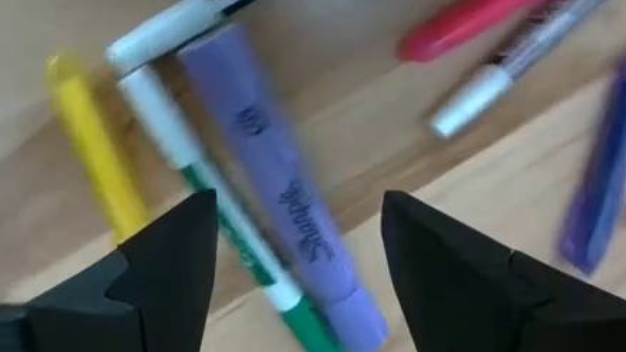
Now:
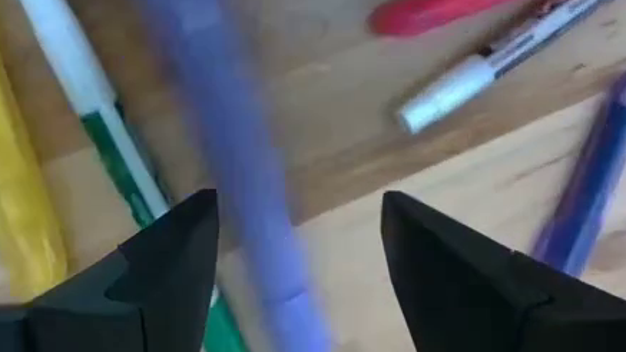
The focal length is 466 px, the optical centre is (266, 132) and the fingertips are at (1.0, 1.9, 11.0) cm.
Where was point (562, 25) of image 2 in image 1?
[563, 26]
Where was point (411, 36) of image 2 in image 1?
[431, 59]
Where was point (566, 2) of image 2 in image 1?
[563, 4]
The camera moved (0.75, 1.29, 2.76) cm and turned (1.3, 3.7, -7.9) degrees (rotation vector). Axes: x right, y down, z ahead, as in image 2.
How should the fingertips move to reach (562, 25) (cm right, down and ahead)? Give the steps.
Match in image 1: (563, 26)
Lens distortion: small
Corrected for the turn = (563, 26) rotated by (-1.3, -3.7, 7.9) degrees = (532, 79)
Shift in y = 79 - 25 = 54 px
Pixels from centre = 79 - 132 = -53 px
Depth = (focal length · move down - pixels from centre · move ahead) / shift = (466 · 1.29 - (-53) · 2.76) / 54 = (601.14 - (-146.28)) / 54 = 747.42 / 54 = 13.8 cm
Right of the camera = (x - centre x) · depth / focal length = (562 - 266) · 13.8 / 466 = 8.8 cm
Down from the camera = (y - centre y) · depth / focal length = (25 - 132) · 13.8 / 466 = -3.2 cm
Offset = (right, down, depth) - fingertips = (8.8, -3.2, 13.8) - (1.0, 1.9, 11.0) = (7.8, -5.1, 2.8) cm
Between the fingers? no
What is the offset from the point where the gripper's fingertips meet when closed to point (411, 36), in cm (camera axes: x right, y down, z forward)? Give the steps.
Match in image 1: (431, 59)
Lens distortion: small
Corrected for the turn = (431, 59) rotated by (-1.3, -3.7, 7.9) degrees = (405, 92)
Shift in y = 92 - 36 = 56 px
Pixels from centre = 92 - 132 = -40 px
Depth = (focal length · move down - pixels from centre · move ahead) / shift = (466 · 1.29 - (-40) · 2.76) / 56 = (601.14 - (-110.4)) / 56 = 711.54 / 56 = 12.7 cm
Right of the camera = (x - centre x) · depth / focal length = (411 - 266) · 12.7 / 466 = 4.0 cm
Down from the camera = (y - centre y) · depth / focal length = (36 - 132) · 12.7 / 466 = -2.6 cm
Offset = (right, down, depth) - fingertips = (4.0, -2.6, 12.7) - (1.0, 1.9, 11.0) = (3.0, -4.5, 1.7) cm
Between the fingers? no
